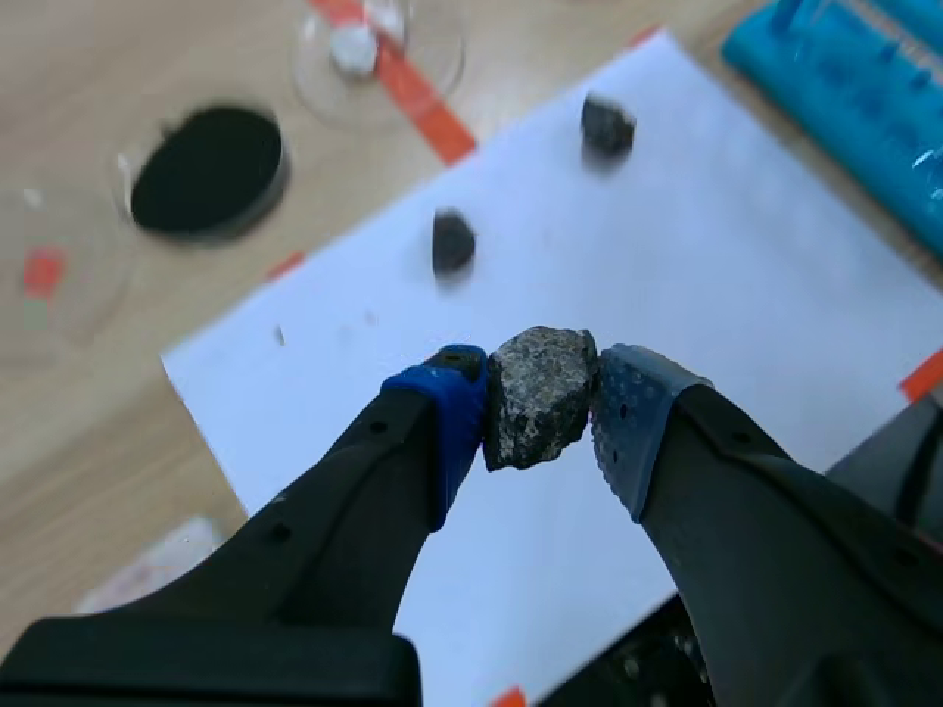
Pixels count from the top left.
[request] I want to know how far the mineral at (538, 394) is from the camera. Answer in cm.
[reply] 13.2 cm
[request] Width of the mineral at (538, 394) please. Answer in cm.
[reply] 2.4 cm
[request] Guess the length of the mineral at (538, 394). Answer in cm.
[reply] 3.5 cm
